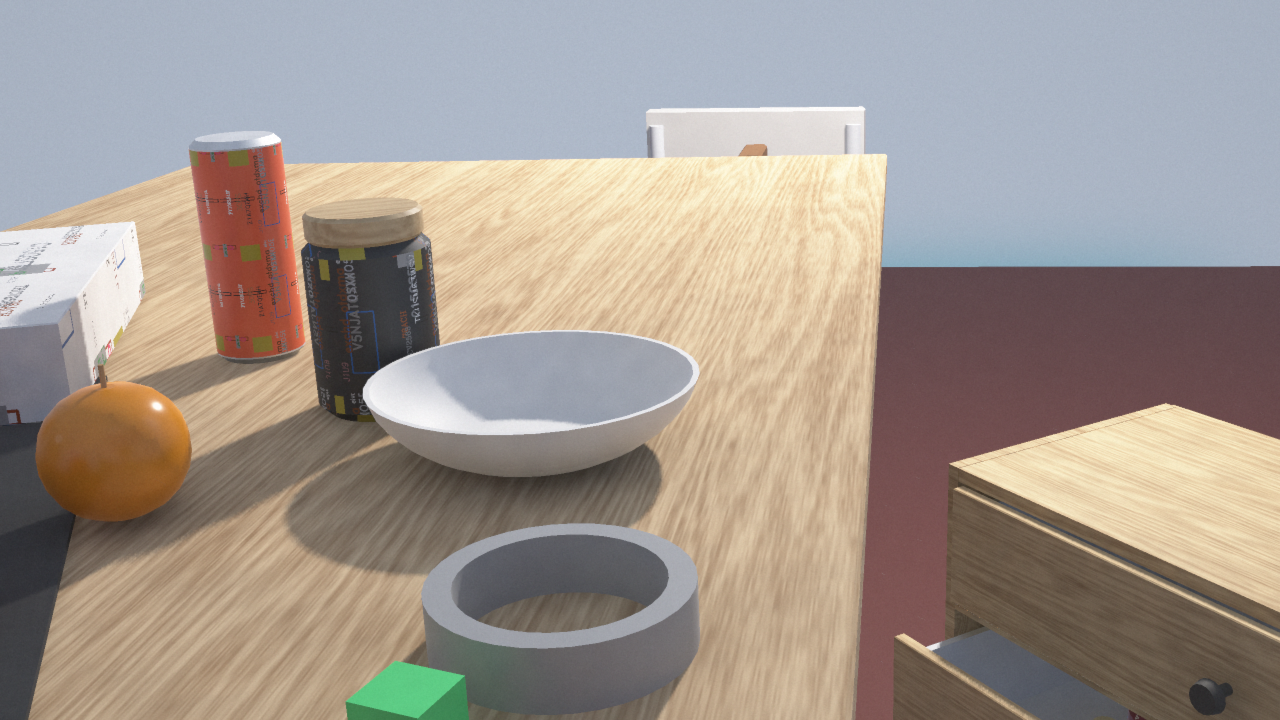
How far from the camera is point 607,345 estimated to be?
72.8 cm

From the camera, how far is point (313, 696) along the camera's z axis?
0.461m

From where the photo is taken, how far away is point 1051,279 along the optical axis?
15.268 feet

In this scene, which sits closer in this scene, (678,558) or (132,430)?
(678,558)

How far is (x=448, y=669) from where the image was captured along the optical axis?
457 mm

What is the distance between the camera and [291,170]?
1556 mm

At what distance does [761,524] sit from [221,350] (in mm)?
407

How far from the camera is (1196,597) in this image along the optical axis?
1.068 m

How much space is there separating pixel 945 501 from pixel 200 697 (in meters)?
2.591

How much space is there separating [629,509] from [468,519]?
2.74 inches

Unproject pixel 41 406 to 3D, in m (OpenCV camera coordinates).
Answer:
(-0.318, 0.025, 0.735)

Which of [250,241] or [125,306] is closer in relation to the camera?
[250,241]

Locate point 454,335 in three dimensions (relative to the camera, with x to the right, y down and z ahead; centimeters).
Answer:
(-11.7, -1.6, 87.5)

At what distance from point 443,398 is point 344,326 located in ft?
0.203

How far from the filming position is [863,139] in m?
2.572

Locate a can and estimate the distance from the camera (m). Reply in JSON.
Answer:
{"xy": [247, 245], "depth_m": 0.810}

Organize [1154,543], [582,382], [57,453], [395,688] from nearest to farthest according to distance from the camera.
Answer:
[395,688], [57,453], [582,382], [1154,543]

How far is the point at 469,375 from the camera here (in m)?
0.723
